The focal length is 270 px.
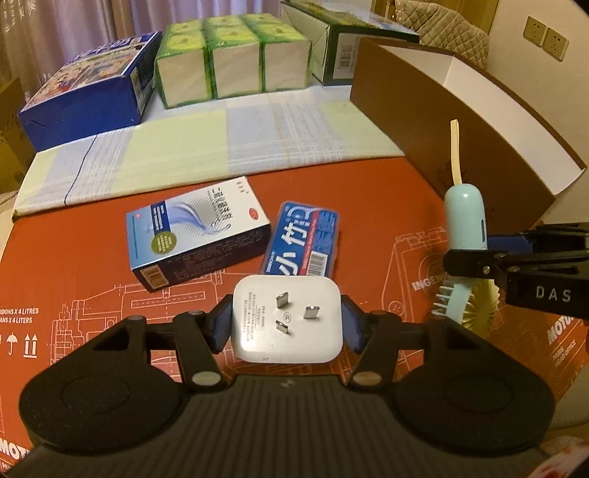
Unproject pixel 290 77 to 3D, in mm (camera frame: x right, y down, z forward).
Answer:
(3, -260, 399)

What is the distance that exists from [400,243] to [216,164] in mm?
220

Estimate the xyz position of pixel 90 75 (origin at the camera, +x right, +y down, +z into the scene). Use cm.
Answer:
(-30.9, -24.7, 28.8)

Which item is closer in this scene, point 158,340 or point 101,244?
point 158,340

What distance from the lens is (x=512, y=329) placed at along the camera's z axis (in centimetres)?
20.2

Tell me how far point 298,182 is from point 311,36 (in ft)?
1.048

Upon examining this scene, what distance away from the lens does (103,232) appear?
0.245 meters

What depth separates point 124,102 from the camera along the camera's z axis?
314mm

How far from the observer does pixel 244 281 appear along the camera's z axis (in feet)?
0.466

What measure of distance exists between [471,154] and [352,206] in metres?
0.145

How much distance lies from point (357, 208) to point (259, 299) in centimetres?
18.1

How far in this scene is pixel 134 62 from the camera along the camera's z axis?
31.0 cm

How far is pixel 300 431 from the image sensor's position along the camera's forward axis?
44 mm

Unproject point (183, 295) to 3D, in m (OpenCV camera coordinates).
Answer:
(-0.089, 0.051, 0.215)

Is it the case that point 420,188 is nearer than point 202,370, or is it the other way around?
point 202,370

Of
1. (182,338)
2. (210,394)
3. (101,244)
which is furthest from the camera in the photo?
(101,244)

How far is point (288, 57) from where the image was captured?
367mm

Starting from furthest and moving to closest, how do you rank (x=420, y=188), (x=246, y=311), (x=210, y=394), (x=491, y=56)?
1. (x=491, y=56)
2. (x=420, y=188)
3. (x=246, y=311)
4. (x=210, y=394)

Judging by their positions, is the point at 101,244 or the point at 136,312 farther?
the point at 101,244

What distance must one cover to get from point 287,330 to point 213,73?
38.5 centimetres

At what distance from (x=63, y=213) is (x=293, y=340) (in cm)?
31.9

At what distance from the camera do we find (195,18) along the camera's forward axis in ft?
3.182

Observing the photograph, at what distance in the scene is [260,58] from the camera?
357mm
